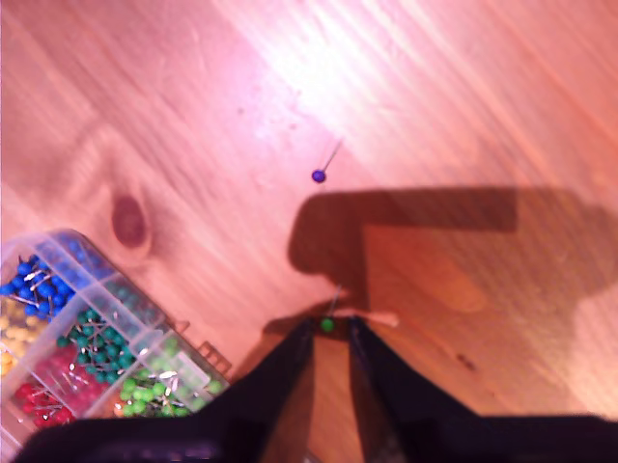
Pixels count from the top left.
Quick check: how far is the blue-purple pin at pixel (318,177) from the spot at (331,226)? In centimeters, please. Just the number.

1.5

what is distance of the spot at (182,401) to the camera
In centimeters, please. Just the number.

12.9

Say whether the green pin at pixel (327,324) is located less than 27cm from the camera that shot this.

Yes.

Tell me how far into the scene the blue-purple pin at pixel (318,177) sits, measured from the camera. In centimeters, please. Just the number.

12.1

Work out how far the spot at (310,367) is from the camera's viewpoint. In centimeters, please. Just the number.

11.6

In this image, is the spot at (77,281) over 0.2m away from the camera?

No.

